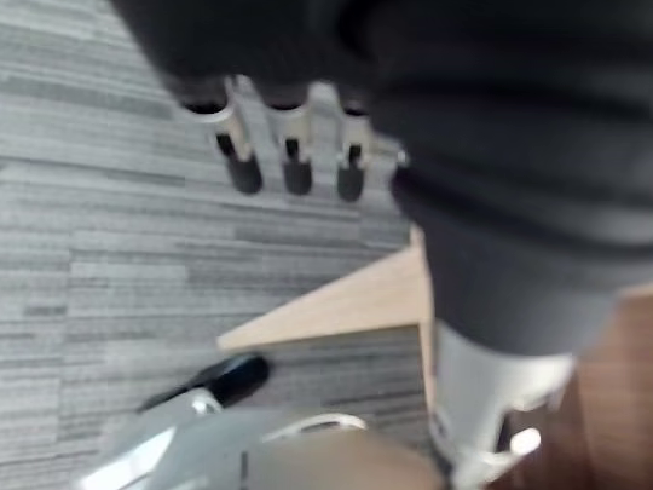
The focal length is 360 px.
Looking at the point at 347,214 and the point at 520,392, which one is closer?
the point at 520,392

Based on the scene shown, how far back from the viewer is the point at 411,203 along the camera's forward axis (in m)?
0.06

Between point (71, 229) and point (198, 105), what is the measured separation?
574 mm

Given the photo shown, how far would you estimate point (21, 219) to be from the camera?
1.790 ft

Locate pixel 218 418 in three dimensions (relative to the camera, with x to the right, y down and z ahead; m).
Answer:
(-0.060, 0.096, 0.203)

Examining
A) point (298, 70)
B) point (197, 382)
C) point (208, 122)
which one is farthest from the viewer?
point (197, 382)

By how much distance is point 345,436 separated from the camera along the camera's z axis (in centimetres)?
15.7

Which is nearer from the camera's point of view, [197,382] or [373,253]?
[197,382]

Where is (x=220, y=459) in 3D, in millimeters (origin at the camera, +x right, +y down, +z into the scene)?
(-47, 94, 160)

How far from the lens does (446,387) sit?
0.317 feet

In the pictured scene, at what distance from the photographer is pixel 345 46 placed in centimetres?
5.7

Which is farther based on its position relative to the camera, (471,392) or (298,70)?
(471,392)

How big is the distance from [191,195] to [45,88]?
256mm

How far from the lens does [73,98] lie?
608 millimetres

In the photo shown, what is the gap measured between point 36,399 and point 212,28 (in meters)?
0.62

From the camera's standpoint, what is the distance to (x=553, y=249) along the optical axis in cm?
4.6

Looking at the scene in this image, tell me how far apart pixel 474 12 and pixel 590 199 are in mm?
24

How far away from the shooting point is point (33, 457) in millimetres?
482

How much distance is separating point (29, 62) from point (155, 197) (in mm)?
268

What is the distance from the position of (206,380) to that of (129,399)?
104 millimetres

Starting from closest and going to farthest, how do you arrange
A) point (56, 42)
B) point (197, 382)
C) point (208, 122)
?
point (208, 122) → point (197, 382) → point (56, 42)

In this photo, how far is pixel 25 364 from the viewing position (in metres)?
0.51

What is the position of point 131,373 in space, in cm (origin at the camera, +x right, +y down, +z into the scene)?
(-28.2, 18.5, 54.0)
